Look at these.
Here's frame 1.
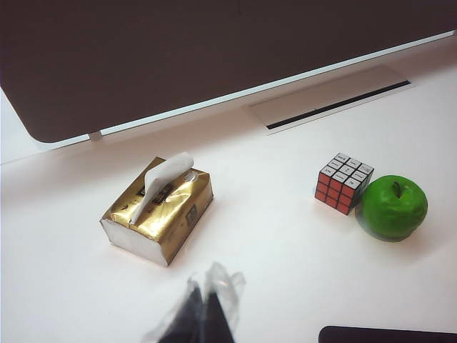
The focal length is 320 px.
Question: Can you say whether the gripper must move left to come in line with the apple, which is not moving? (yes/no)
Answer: No.

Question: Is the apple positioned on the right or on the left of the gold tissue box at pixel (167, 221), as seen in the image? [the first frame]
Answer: right

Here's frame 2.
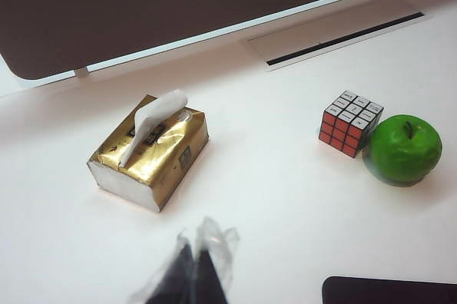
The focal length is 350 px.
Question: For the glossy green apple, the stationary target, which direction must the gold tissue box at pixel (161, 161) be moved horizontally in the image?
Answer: right

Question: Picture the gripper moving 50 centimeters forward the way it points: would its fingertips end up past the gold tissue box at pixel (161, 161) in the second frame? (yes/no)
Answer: Yes.

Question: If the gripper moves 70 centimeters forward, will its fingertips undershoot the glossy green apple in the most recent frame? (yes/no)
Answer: No.

